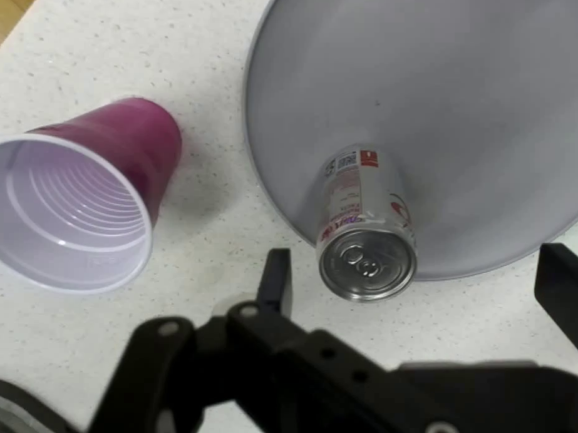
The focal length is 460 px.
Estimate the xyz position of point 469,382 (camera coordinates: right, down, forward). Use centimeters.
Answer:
(3.5, 3.2, 8.7)

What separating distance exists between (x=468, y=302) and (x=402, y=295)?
5.9 centimetres

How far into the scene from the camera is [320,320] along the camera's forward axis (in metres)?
0.416

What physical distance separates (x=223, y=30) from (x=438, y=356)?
0.342 meters

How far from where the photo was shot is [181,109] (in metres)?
0.324

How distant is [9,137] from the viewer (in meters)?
0.215

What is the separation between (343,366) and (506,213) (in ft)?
0.985

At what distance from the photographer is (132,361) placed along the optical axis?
97mm

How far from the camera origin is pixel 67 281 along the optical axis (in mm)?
262

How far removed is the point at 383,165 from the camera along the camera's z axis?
293 millimetres

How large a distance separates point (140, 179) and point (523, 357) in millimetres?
383

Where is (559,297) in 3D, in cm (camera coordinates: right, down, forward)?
(8.7, 2.6, 14.0)

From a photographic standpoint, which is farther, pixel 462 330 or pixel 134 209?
pixel 462 330

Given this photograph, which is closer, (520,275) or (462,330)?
(520,275)

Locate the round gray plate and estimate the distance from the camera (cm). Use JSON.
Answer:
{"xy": [487, 117], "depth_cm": 30.3}

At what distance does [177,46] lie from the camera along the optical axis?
303 millimetres

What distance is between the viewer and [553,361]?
0.421 meters

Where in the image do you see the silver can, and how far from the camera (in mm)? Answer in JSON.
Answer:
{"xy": [366, 208], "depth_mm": 246}

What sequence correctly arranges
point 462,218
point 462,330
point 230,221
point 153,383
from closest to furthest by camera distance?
1. point 153,383
2. point 462,218
3. point 230,221
4. point 462,330
